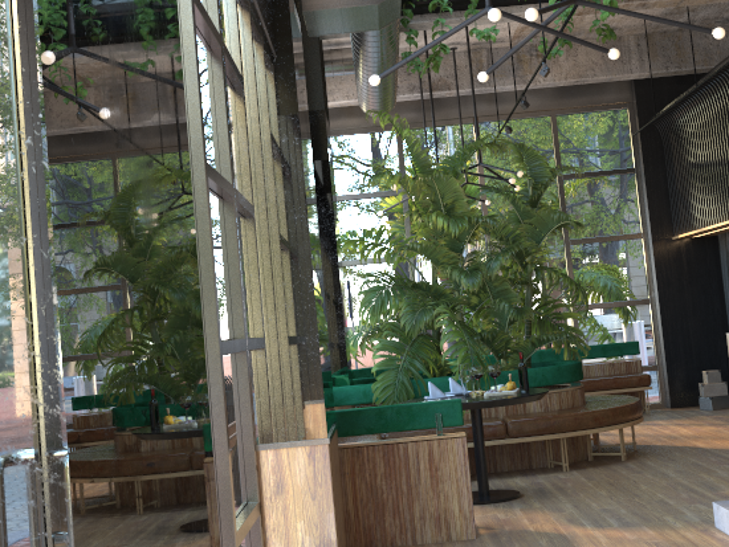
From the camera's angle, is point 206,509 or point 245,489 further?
point 245,489

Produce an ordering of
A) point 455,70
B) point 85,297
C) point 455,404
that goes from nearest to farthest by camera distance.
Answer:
point 85,297 → point 455,404 → point 455,70

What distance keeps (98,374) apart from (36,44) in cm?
41

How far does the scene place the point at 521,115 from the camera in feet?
47.6

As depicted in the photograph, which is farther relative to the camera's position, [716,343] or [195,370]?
[716,343]

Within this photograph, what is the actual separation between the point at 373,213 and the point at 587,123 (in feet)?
9.53

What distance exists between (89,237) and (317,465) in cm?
487

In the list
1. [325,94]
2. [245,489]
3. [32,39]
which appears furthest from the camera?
[325,94]

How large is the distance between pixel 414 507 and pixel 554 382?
3.29 m

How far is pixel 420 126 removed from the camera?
14.5 metres

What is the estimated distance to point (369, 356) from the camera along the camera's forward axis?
47.5 ft

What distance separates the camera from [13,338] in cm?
131

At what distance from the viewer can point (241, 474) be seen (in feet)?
19.9

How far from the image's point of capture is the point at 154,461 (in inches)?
69.4

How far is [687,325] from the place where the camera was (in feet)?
46.6

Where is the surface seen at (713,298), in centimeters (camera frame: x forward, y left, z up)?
(1422, -423, -30)

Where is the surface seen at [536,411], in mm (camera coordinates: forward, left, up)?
(10123, -1473, -1177)

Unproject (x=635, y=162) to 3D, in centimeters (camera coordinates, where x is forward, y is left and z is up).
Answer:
(1447, -336, 138)

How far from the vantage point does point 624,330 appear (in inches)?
569

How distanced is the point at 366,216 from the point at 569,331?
443cm

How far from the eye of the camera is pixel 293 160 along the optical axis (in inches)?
248

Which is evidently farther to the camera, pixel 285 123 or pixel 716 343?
pixel 716 343

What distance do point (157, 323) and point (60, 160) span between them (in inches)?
21.4
